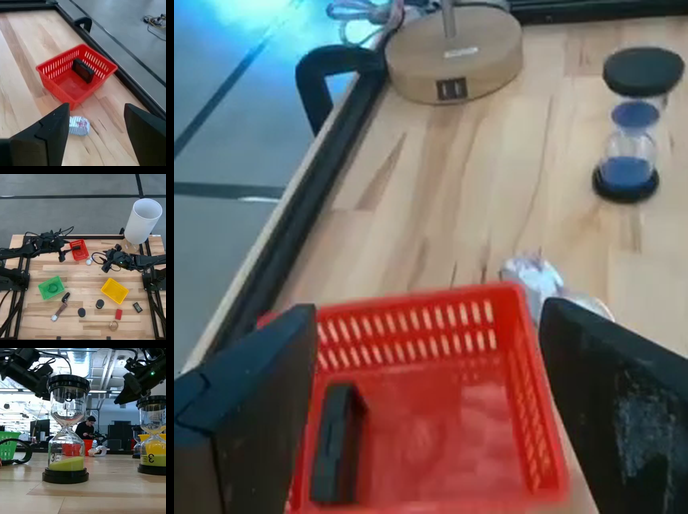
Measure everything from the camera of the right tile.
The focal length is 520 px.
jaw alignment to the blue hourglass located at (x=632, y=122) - 14.9cm to the right, 0.8cm up
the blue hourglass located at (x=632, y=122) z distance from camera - 33.6cm
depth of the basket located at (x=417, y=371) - 31.7cm
